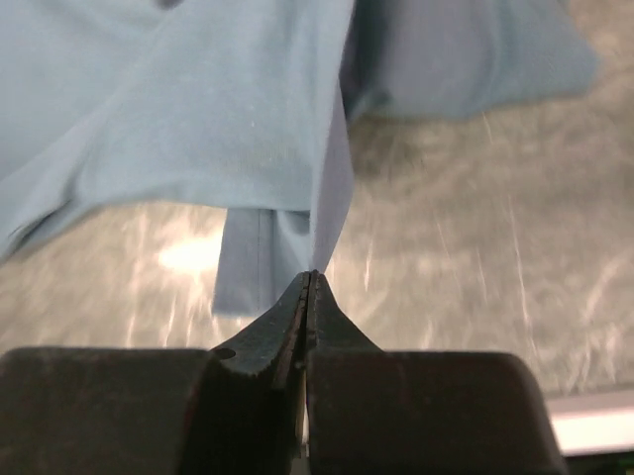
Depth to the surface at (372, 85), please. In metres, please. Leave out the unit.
0.209
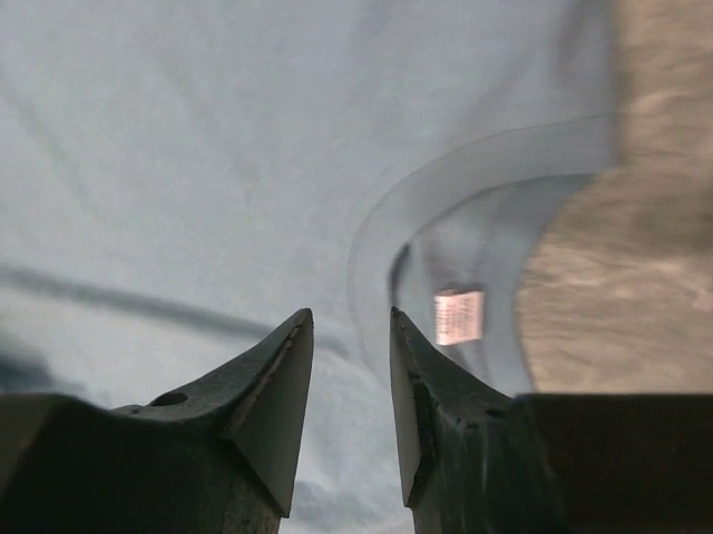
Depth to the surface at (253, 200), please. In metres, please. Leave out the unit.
0.229
